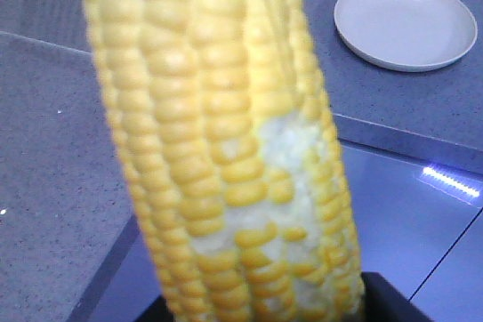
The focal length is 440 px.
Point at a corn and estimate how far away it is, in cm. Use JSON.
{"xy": [216, 100], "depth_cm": 7.5}
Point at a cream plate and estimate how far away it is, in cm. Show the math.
Position in the image: (415, 36)
Endpoints: (341, 36), (476, 36)
Apparent size = 476 − 341 = 135 px
Actual size ≈ 18.7 cm
Distance = focal length × actual size ÷ apparent size = 440 × 18.7 ÷ 135 = 60.9 cm
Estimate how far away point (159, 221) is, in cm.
8.2
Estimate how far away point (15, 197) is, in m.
0.461
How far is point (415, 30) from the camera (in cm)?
64.3
